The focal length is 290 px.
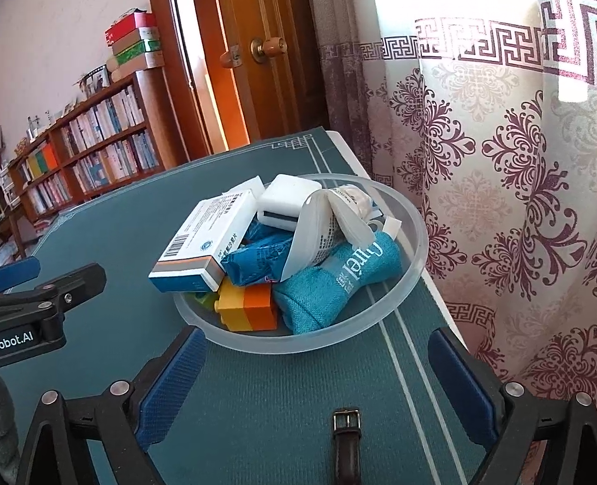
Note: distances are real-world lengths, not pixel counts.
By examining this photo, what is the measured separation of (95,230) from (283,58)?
0.666 m

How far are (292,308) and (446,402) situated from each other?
0.117 m

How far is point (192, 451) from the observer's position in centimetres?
14.0

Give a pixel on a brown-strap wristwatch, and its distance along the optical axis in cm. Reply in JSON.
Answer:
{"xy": [346, 456], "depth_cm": 11.5}

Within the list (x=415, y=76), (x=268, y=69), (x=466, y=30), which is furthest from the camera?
(x=268, y=69)

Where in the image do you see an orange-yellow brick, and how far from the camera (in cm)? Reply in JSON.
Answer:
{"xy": [251, 308], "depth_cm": 19.3}

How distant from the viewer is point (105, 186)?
1410mm

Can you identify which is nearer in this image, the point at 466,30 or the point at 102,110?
the point at 466,30

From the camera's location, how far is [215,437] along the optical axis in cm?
14.9

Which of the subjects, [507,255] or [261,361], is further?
[507,255]

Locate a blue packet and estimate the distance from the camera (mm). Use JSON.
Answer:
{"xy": [260, 257], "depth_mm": 188}

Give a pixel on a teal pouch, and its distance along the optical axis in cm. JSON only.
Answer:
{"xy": [338, 285], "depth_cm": 18.6}

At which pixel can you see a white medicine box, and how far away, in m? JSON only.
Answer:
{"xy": [204, 244], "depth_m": 0.209}

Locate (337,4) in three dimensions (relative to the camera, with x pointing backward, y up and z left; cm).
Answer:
(-62.9, 72.1, -10.2)

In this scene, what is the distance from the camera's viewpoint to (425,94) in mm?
274

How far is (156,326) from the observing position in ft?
0.781

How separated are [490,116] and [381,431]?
0.301 m

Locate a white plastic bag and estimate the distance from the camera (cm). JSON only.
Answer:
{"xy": [320, 230], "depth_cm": 19.3}

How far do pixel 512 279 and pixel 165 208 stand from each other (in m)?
0.477

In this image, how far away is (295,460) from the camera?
130 mm

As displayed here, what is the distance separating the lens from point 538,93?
17.9 cm

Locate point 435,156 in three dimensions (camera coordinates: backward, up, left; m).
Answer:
(-0.299, 0.103, -0.162)

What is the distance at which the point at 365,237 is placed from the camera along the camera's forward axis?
19.5cm
